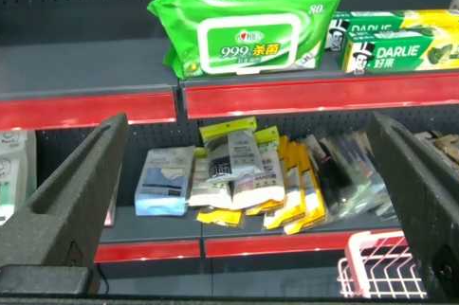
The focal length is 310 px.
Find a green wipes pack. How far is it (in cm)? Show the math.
Location: (247, 25)
Edges: (166, 31), (330, 19)
Size in the image = sqrt((330 - 166)^2 + (31 - 19)^2) = 164 px
True size ≈ 19.3 cm
Distance from the camera = focal length * true size / size in the image = 310 * 19.3 / 164 = 36.5 cm
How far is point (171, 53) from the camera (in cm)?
41.4
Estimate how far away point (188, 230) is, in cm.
72.4
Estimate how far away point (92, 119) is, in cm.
40.6
